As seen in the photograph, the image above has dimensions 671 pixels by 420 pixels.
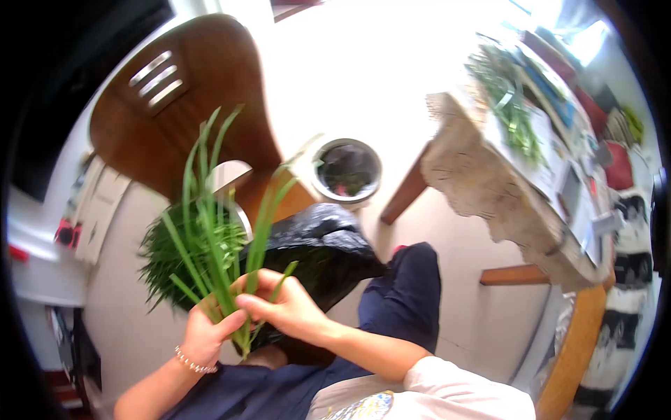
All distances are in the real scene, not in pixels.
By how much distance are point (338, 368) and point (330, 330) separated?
0.206 metres

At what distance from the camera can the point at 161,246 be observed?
426 millimetres

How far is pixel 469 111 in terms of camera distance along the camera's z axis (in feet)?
0.947

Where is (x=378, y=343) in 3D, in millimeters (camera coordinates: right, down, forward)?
(54, 167, 263)

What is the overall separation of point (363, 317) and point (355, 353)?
306 millimetres

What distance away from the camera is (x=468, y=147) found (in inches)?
12.65

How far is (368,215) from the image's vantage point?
1.003m

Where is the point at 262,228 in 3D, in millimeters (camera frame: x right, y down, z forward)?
(-92, 6, 246)

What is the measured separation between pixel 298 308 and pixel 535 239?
16.86 inches

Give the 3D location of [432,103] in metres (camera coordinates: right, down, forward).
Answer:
(0.178, -0.229, 0.339)

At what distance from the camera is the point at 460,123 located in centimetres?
30.8

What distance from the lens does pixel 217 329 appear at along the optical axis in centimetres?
20.7

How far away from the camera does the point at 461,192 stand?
1.323 feet

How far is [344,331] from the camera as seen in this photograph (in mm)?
241

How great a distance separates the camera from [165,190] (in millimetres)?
428

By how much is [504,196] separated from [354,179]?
2.208 feet
